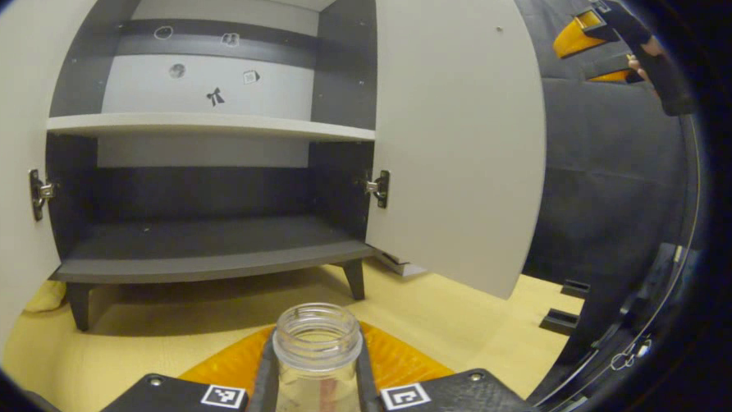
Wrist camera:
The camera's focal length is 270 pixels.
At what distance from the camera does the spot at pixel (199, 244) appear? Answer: approximately 349 mm
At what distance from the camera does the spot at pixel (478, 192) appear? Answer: approximately 294 mm
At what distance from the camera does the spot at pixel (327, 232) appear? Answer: approximately 489 mm
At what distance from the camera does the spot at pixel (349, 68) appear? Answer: approximately 468 mm
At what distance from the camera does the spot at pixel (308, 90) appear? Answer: approximately 593 mm
